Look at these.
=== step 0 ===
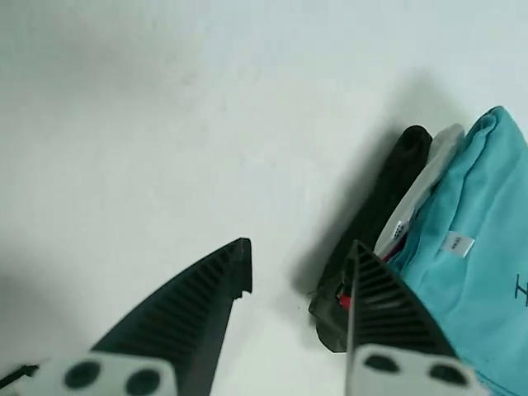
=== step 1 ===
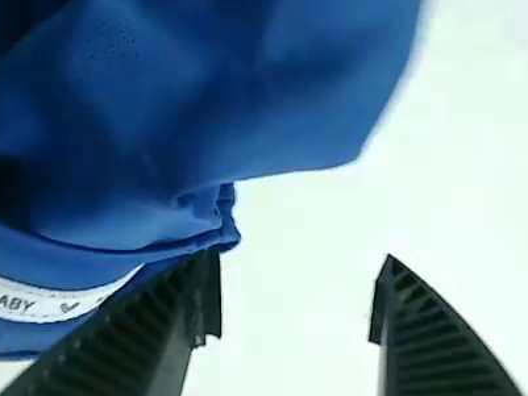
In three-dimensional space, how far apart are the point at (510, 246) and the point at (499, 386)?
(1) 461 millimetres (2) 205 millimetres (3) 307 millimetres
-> (2) 205 millimetres
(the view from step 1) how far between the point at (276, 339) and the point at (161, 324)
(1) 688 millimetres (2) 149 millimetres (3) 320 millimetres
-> (2) 149 millimetres
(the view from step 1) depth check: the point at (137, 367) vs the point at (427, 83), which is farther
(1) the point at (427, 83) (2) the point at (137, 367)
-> (1) the point at (427, 83)
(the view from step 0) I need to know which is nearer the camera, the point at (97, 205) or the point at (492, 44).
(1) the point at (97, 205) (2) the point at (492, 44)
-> (1) the point at (97, 205)
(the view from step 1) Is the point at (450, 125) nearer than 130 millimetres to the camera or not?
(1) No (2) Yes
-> (1) No
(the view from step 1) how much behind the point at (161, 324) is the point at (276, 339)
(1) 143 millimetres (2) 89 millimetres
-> (1) 143 millimetres
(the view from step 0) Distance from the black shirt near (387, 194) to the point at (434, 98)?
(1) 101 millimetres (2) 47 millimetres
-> (1) 101 millimetres
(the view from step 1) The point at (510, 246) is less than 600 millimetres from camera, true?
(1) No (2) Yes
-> (2) Yes
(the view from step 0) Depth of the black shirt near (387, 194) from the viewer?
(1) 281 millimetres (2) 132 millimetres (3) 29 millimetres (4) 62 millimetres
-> (1) 281 millimetres
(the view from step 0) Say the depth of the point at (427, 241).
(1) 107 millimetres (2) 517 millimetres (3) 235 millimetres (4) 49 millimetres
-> (3) 235 millimetres
